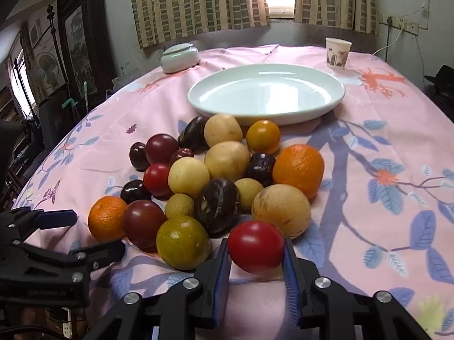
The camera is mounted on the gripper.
Q: If the red tomato at (255,247) and the adjacent citrus were packed in a box in reverse order from how the photo shows them, which side would the red tomato at (255,247) be on, left or right?
A: Left
Q: Which piece, left or right, would the red tomato at (255,247) land in if the picture were sliced top to bottom at a point between the adjacent citrus and the red tomato at (255,247)?
A: Right
